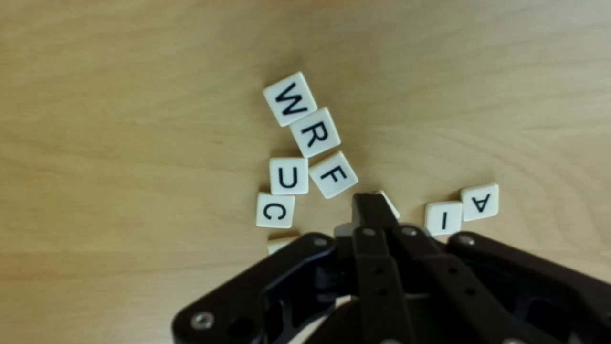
Question: Planning a pinch grasp on the tile at x=289, y=98: how wide is it? Reply in plain English.
Answer: Around 1.9 centimetres across.

